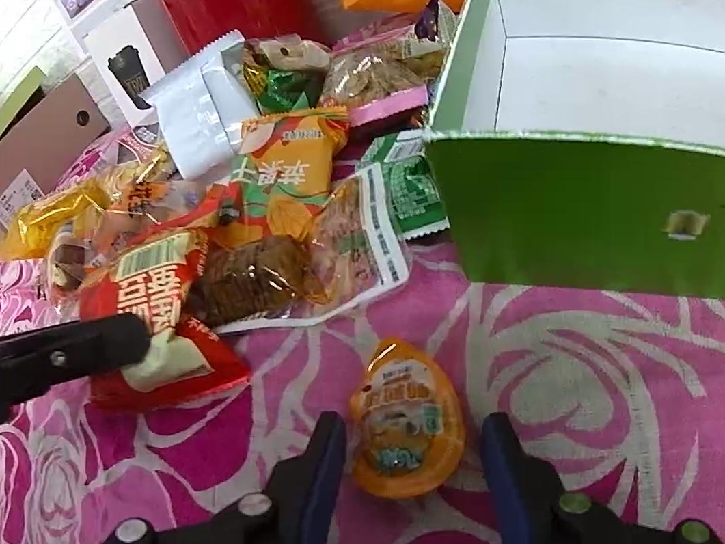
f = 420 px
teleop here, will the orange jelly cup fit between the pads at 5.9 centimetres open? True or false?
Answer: true
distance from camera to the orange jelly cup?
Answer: 11.1 centimetres
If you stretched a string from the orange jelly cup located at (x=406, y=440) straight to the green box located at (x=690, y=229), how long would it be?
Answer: 10.0 centimetres
